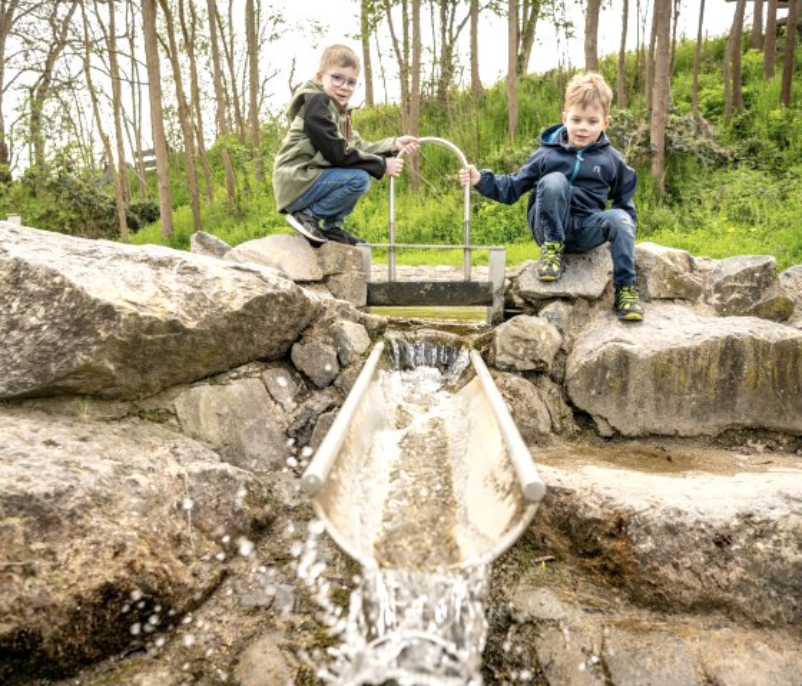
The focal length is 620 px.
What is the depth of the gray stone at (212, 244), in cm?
531.2
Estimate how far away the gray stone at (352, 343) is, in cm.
406.6
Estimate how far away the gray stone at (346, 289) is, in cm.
477.0
